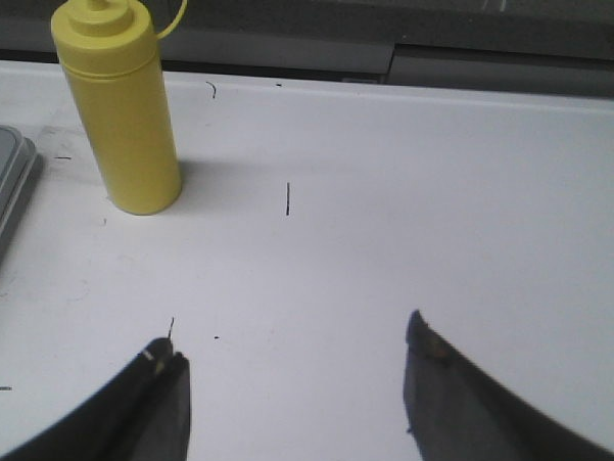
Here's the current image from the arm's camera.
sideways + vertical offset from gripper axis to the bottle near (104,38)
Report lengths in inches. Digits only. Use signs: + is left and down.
4.4, -2.9
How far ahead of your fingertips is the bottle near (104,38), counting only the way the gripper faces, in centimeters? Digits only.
22.5
